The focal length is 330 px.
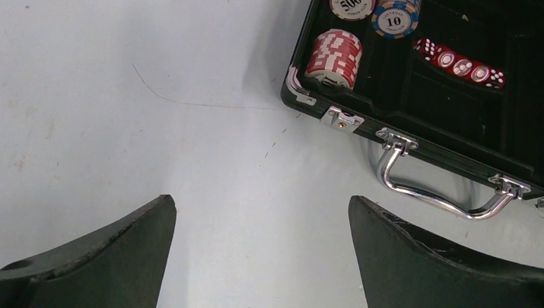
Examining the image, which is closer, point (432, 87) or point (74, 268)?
point (74, 268)

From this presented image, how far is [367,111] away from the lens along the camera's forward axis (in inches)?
9.88

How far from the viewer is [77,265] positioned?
0.07m

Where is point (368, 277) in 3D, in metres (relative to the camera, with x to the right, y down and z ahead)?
(0.036, 0.046, 0.122)

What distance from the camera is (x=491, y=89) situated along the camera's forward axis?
30.8cm

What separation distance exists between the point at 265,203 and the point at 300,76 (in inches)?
3.96

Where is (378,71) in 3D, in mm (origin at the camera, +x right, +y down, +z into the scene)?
(96, -75, 300)

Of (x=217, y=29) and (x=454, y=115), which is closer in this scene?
(x=217, y=29)

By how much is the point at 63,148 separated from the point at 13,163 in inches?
1.24

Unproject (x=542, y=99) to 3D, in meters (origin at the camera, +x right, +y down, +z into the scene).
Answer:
(0.258, -0.052, 0.318)

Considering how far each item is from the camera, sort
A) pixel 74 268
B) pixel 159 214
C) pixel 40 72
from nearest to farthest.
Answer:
pixel 74 268
pixel 159 214
pixel 40 72

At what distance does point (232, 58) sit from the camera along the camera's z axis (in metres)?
0.28

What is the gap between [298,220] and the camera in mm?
248

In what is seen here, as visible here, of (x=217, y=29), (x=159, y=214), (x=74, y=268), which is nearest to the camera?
(x=74, y=268)

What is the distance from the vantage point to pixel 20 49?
24.0 cm

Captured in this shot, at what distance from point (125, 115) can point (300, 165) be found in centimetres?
14.0

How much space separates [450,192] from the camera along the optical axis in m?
0.29

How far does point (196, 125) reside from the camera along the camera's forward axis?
0.25m

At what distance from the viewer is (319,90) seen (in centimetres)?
24.4

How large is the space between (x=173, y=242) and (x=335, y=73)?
168 mm

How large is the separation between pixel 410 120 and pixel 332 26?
0.376 ft

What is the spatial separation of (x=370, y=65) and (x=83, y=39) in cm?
24.3

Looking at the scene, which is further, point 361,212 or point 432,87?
point 432,87
